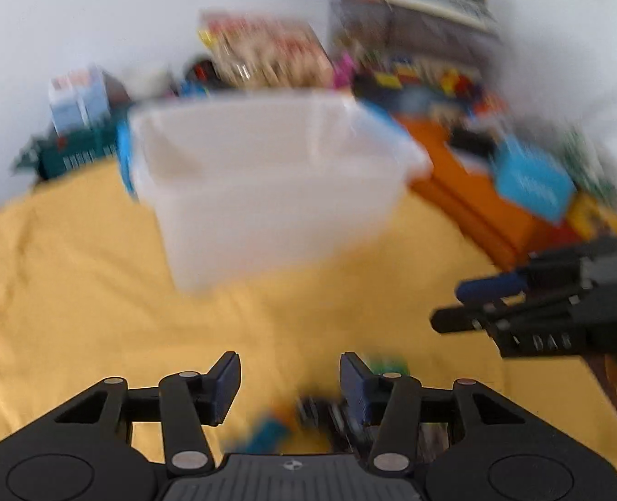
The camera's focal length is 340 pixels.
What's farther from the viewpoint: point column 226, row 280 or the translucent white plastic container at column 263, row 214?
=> Point column 226, row 280, it's more distant.
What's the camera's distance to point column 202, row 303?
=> I'd say 32.0 cm.
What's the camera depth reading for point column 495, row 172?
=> Roughly 41.6 cm.
